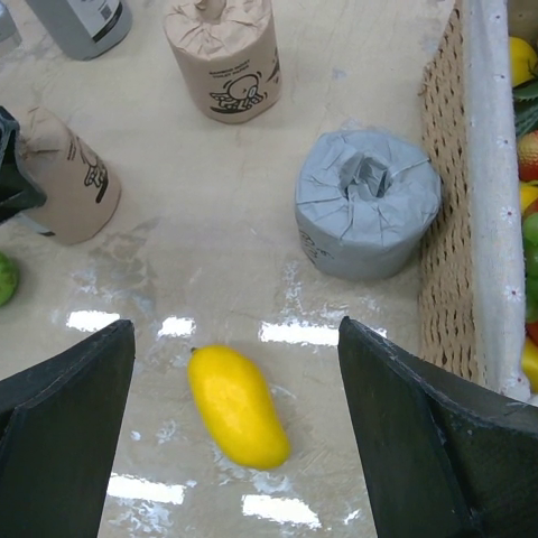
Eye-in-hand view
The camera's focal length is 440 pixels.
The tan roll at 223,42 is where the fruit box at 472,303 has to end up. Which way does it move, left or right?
left

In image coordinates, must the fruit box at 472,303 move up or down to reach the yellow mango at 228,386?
down

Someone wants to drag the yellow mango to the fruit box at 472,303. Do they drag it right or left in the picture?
right

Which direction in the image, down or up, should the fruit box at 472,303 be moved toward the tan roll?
up

